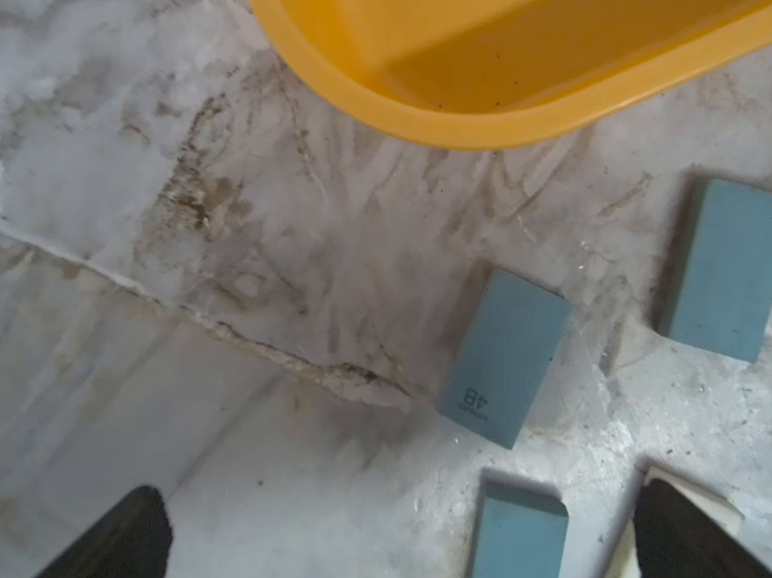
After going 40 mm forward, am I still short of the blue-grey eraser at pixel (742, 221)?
yes
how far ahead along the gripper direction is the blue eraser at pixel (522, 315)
approx. 56 mm
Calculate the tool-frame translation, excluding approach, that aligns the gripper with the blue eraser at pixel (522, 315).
35 mm to the right and 0 mm up
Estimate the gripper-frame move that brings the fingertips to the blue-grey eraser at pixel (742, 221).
93 mm to the right, 26 mm up and 61 mm forward
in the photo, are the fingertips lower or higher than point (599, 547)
higher
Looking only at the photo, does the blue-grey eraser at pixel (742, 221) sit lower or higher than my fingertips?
higher
